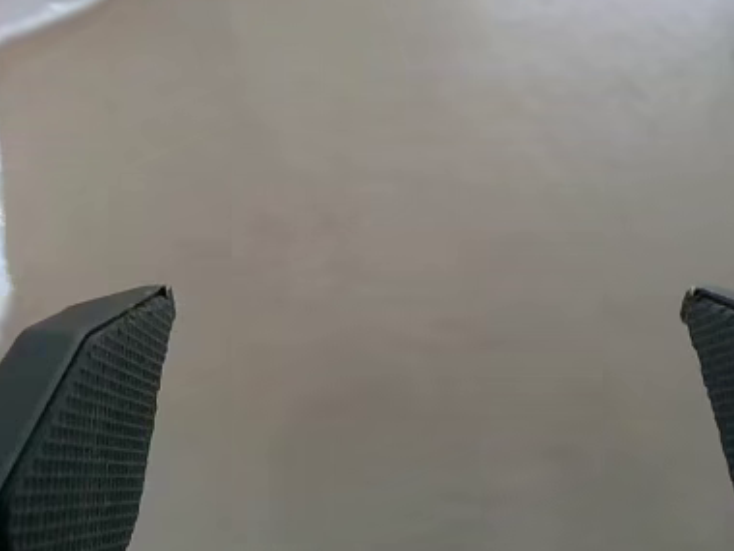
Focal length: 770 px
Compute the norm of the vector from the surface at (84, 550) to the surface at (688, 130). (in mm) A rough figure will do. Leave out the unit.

149

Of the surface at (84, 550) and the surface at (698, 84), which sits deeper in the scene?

surface at (698, 84)

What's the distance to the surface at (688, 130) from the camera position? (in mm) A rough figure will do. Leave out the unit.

167

